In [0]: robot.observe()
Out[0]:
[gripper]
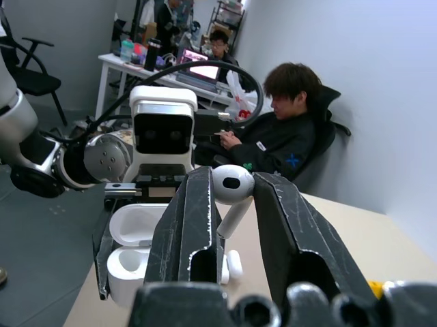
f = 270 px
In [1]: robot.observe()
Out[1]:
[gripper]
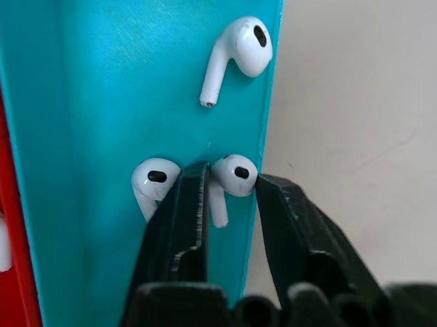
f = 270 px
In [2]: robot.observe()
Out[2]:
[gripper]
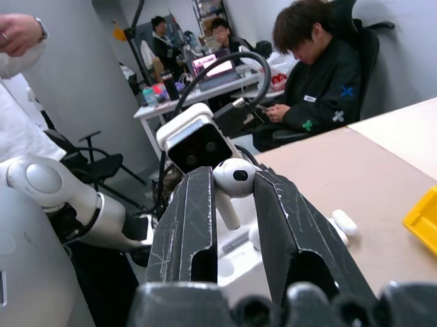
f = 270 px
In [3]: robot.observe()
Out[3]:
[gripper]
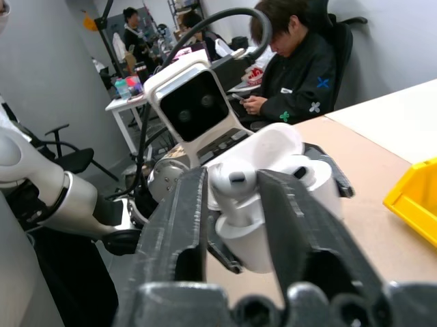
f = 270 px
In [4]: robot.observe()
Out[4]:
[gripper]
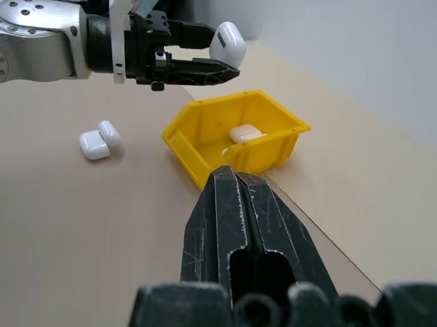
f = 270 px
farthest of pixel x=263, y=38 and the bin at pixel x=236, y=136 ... Pixel x=263, y=38
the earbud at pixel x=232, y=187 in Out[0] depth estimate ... 4.0 inches
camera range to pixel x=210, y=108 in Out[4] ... 15.0 inches
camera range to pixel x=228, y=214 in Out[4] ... 2.5 inches
